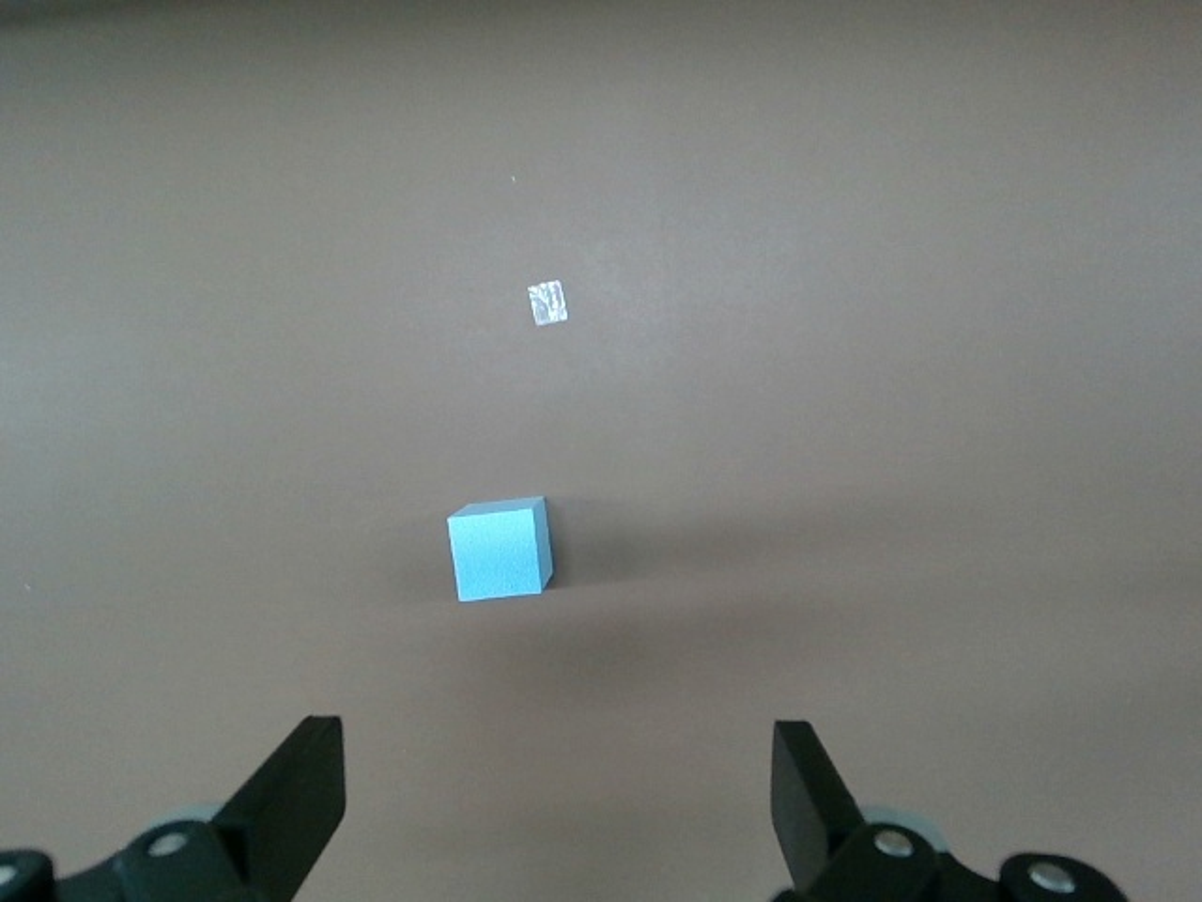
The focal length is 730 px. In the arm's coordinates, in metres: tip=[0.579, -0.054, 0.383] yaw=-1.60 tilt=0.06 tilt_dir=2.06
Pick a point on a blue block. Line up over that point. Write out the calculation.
Blue block: pixel (498, 536)
Spot straight below the gripper: (621, 480)
Offset right in the picture ≈ -0.082 m
Offset up in the picture ≈ -0.028 m
Picture right, in the arm's axes = (cos(yaw), sin(yaw)) = (cos(-1.60), sin(-1.60)) = (-0.029, -1.000)
Picture up, in the arm's axes = (-sin(yaw), cos(yaw)) = (1.000, -0.029)
Move = offset right · picture right + offset up · picture up = -0.082 · (-0.029, -1.000) + (-0.028) · (1.000, -0.029) = (-0.026, 0.083) m
Goal = tip + move = (0.579, -0.054) + (-0.026, 0.083) = (0.553, 0.029) m
Distance to move = √((-0.026)² + 0.083²) = 0.087 m
Lined up to begin with (within 0.02 m)? 0.087 ≥ 0.02, so no
